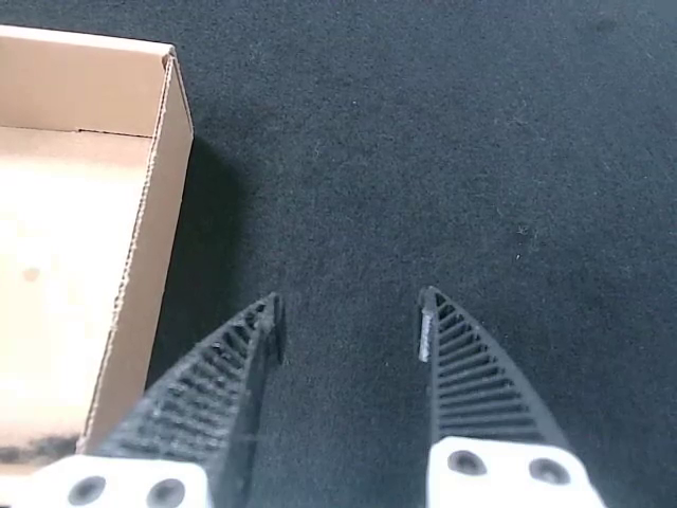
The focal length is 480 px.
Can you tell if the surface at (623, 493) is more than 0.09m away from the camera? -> yes
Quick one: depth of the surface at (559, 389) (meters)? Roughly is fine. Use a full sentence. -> From the look of it, the surface at (559, 389) is 0.19m from the camera.
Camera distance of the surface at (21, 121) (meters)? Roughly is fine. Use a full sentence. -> The photo places the surface at (21, 121) at a depth of 0.21m.
